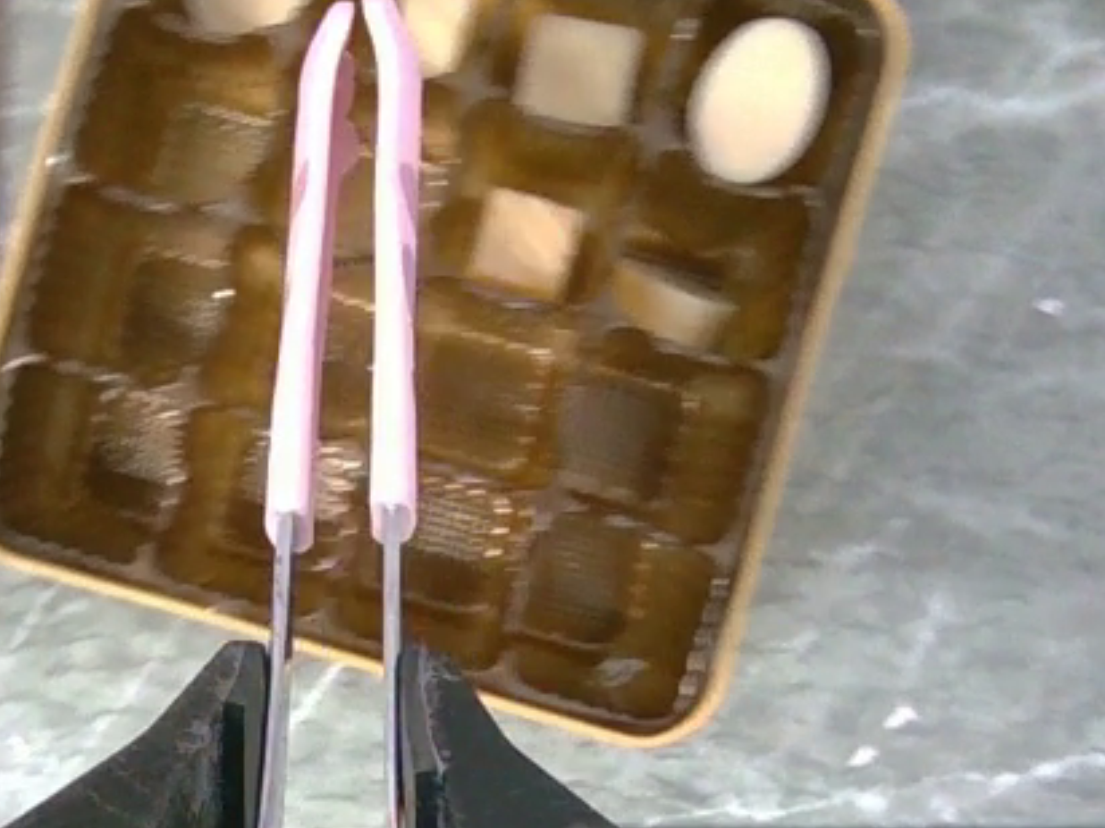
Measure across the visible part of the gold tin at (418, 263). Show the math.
True size ≈ 18.0 cm
Opposite edges: (39, 155), (808, 375)
Size in pixels = √((808 - 39)² + (375 - 155)²) = 800 px
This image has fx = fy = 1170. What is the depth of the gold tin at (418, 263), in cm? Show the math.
Depth = focal length × true size / size in pixels = 1170 × 18.0 / 800 = 26.3 cm
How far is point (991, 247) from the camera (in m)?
0.31
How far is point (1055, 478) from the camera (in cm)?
30.9
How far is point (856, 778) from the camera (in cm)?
31.2
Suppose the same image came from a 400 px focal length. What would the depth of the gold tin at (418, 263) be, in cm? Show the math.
Depth = focal length × true size / size in pixels = 400 × 18.0 / 800 = 9.0 cm
